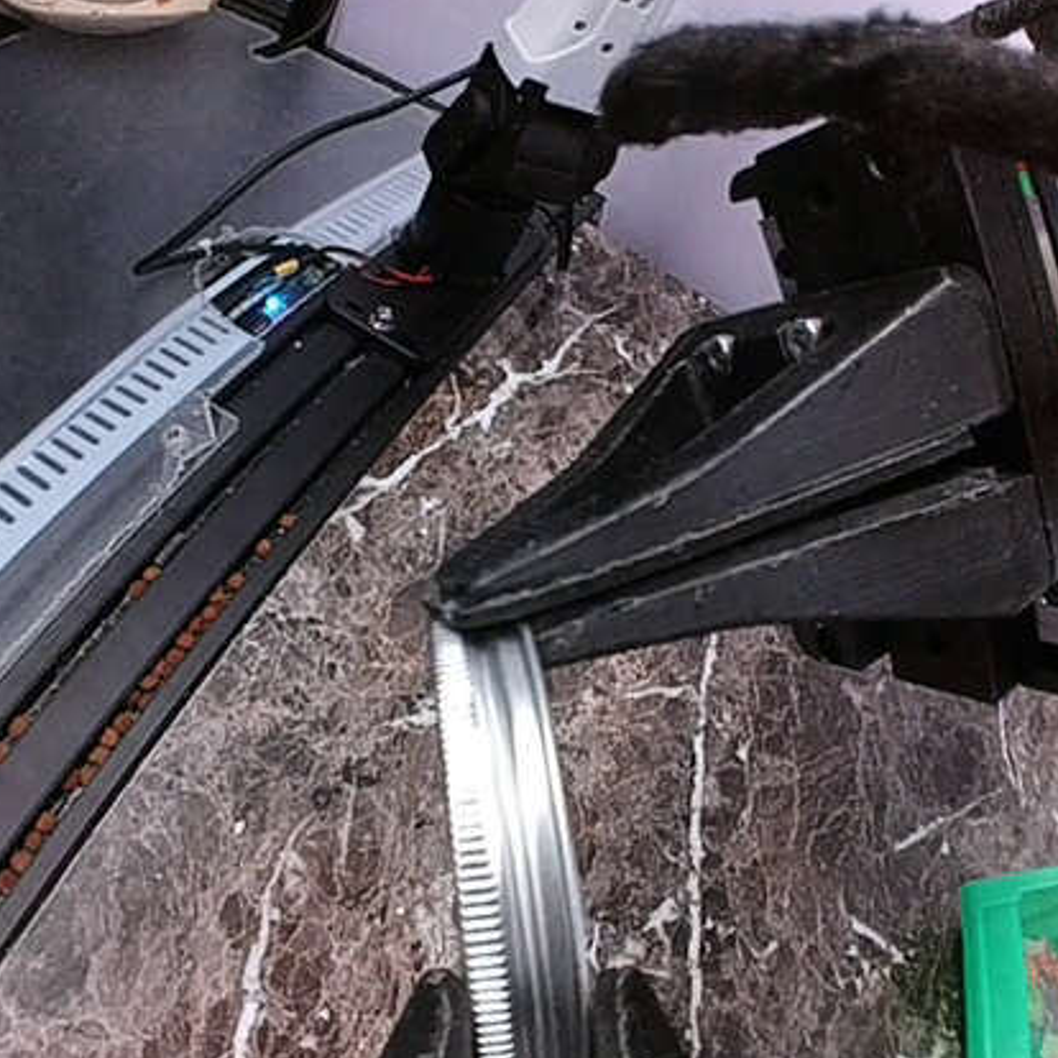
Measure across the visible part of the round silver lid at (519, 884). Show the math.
Actual size: about 1.3 cm
Edge pixels: (458, 891), (578, 879)
Size in pixels = sqrt((578 - 458)^2 + (891 - 879)^2) = 121 px
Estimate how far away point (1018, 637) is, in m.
0.136
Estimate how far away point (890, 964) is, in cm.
36.1
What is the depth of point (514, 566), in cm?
10.3
